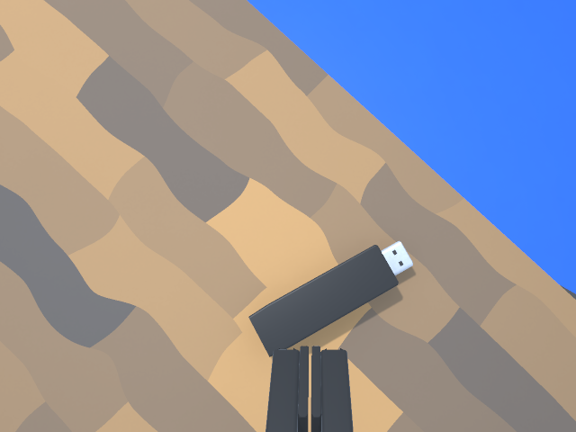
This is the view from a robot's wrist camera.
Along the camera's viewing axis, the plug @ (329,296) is 13.6 centimeters out.
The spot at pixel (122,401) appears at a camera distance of 13.6 centimeters.
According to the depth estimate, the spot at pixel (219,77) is 15.2 centimeters from the camera.
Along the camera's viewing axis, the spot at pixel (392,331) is 14.1 centimeters out.
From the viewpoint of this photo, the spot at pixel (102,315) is 14.0 centimeters away.
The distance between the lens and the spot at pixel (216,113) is 15.0 centimeters.
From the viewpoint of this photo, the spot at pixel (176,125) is 15.0 centimeters away.
